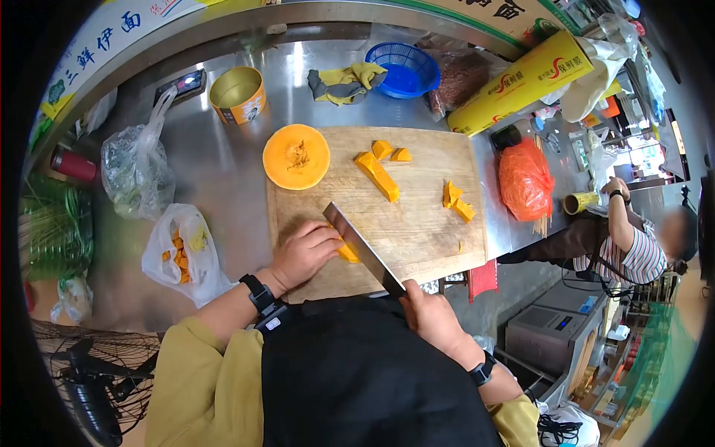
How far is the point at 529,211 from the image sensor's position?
1.757 ft

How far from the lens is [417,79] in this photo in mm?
504

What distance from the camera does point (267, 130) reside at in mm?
455

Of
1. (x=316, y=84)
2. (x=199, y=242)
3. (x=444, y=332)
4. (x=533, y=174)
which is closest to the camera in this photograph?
(x=444, y=332)

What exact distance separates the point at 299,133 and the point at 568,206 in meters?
1.057

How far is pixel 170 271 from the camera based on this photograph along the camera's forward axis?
326 millimetres

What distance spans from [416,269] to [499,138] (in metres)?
0.490

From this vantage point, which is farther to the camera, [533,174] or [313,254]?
[533,174]

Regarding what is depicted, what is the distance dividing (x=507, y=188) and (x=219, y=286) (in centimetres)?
74.1

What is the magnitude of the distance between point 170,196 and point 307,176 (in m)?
0.297

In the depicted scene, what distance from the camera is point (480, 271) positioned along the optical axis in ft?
3.794

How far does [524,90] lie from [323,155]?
0.414 meters

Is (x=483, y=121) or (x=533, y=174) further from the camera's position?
(x=533, y=174)

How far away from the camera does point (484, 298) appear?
1.568 m

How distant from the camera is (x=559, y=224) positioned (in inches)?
27.58

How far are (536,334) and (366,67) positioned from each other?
5.988 ft

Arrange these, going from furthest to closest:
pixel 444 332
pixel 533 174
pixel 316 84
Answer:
pixel 533 174 → pixel 316 84 → pixel 444 332

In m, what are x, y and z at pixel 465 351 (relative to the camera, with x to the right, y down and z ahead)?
(0.142, 0.175, 0.273)

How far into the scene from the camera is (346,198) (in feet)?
1.408

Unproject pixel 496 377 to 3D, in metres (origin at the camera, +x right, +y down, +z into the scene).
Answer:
(0.194, 0.224, 0.250)

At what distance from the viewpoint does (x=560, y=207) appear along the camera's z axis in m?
0.730

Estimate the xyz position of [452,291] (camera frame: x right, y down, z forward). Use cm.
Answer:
(60.2, 44.0, 148.6)

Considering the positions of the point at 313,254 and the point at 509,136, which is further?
the point at 509,136
